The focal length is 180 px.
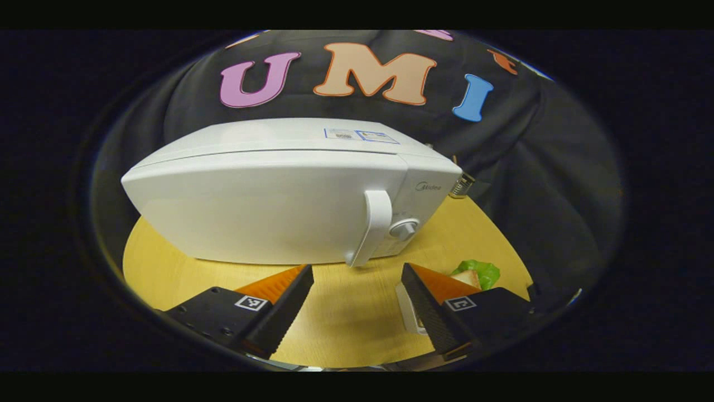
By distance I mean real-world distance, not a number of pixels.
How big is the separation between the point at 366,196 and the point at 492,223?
558 millimetres

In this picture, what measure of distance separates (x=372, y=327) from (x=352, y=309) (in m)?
0.05

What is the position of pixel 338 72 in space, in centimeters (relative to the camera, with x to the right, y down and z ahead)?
(-5.3, -43.2, 38.5)

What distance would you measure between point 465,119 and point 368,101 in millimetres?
352

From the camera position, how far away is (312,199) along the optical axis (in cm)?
16.9

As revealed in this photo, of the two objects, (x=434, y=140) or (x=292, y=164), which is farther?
(x=434, y=140)

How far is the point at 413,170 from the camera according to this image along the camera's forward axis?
6.56 inches

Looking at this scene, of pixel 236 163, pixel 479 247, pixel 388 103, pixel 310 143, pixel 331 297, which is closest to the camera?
pixel 236 163

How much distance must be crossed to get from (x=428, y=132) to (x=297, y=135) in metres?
0.52

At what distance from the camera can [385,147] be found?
0.19 metres

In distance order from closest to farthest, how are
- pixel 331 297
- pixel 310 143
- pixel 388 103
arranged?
pixel 310 143
pixel 331 297
pixel 388 103

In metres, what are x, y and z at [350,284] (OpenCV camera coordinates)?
(-0.011, 0.165, 0.290)

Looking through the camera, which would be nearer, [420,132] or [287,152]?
[287,152]

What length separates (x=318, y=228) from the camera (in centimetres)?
20.7

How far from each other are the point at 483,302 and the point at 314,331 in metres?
0.26

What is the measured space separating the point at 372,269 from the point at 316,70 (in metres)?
0.61

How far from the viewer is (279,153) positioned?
0.14 m

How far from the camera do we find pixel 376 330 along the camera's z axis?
0.721 ft

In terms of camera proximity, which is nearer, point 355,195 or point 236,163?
point 236,163

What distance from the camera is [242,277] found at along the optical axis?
0.23 m

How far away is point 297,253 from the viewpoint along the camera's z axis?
24.7cm

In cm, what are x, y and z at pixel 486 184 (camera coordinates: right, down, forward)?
(62.8, -10.4, 69.4)

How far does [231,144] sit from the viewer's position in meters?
0.15
